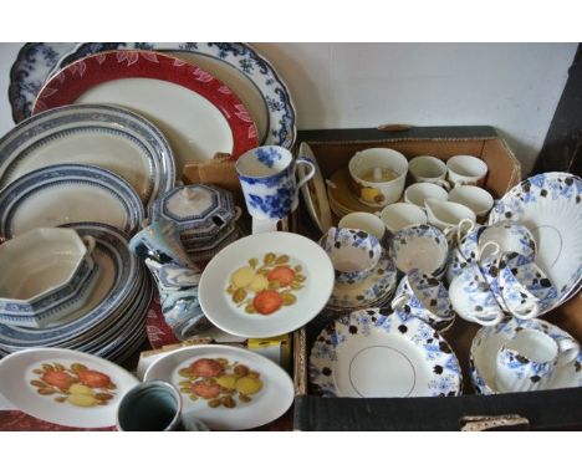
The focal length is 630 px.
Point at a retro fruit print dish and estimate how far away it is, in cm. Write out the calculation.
Position in the image: (266, 285)
Opposite edges: (200, 302), (332, 266)
Apparent size = sqrt((332 - 200)**2 + (302 - 266)**2) = 137 px
True size ~ 16.5 cm
Depth = focal length * true size / apparent size = 630 * 16.5 / 137 = 75.9 cm
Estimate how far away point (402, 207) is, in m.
0.925
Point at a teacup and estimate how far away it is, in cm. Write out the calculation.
Position in the image: (271, 180)
Opposite edges: (267, 219), (274, 146)
Apparent size = sqrt((274 - 267)**2 + (219 - 146)**2) = 73 px
True size ~ 9.5 cm
Depth = focal length * true size / apparent size = 630 * 9.5 / 73 = 82.0 cm
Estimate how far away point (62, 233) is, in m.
0.799
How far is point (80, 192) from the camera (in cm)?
86.0
